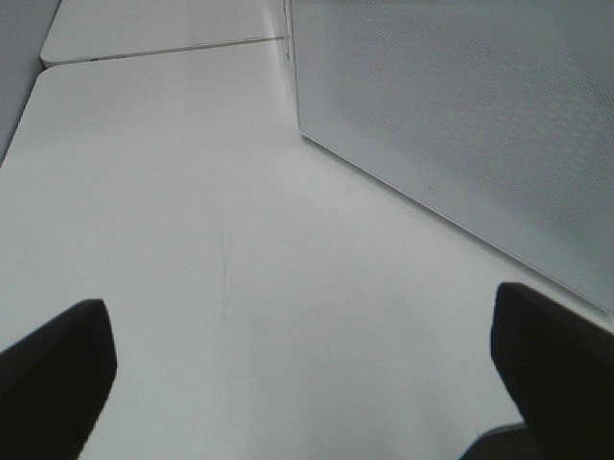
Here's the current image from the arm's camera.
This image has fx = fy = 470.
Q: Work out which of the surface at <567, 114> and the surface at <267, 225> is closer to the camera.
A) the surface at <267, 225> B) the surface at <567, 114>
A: B
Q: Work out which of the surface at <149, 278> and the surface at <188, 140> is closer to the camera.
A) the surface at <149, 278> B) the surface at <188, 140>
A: A
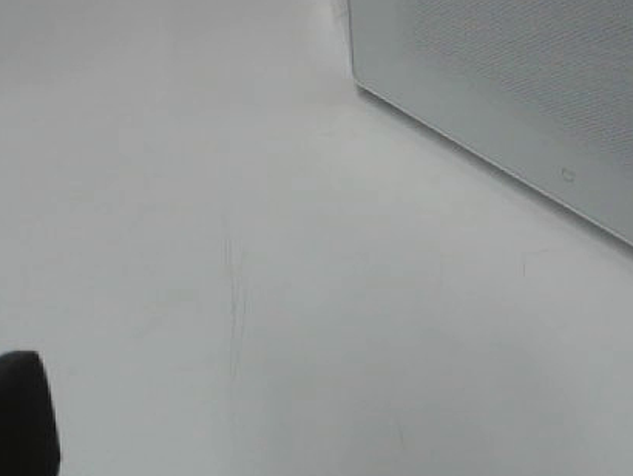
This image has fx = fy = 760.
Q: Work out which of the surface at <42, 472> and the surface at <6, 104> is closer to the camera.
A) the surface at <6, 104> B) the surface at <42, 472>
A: B
